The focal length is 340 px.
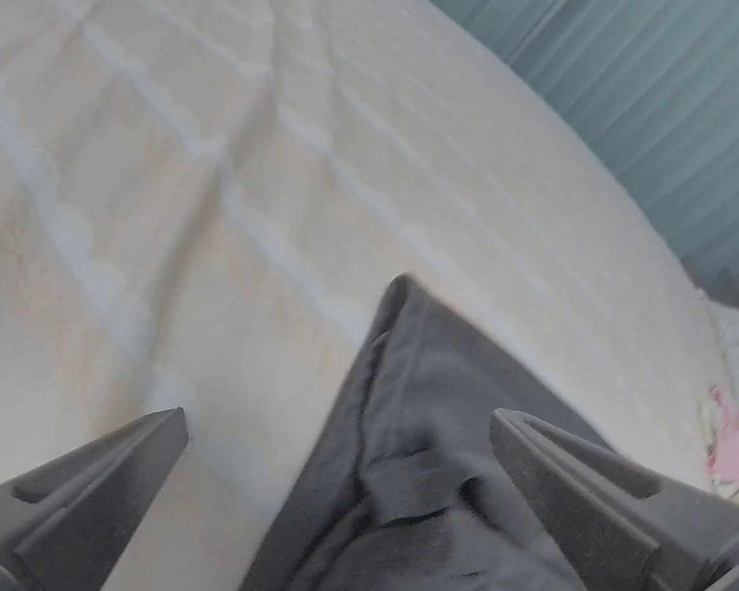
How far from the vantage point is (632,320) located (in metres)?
0.387

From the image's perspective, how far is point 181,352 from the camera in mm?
107

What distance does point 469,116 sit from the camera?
1.269ft

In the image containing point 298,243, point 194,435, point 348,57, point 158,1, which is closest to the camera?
point 194,435

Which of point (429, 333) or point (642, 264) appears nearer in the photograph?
point (429, 333)

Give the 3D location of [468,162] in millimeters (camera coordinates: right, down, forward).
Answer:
(98, -127, 307)

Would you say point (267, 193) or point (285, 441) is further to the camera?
point (267, 193)

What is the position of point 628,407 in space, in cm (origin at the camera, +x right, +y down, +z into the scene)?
(25.1, 11.4, 28.1)

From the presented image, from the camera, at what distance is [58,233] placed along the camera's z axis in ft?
0.305

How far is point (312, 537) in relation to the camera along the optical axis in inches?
4.03

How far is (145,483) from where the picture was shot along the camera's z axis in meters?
0.068

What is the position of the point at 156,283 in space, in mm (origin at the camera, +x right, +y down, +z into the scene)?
(-73, -3, 103)

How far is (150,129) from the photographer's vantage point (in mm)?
133

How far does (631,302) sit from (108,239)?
22.27 inches

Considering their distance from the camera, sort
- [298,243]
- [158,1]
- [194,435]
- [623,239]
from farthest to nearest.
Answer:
[623,239] > [158,1] > [298,243] > [194,435]

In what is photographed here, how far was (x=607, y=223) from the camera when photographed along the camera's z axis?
535 millimetres

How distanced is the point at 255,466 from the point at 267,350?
0.043 meters

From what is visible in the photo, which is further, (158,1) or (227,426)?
(158,1)

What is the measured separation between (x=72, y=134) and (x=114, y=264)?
72mm

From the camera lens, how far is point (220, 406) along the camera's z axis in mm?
108

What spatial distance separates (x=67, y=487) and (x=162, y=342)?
0.063m

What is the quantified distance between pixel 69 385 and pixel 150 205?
0.079 metres

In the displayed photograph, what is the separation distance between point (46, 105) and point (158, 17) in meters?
0.148
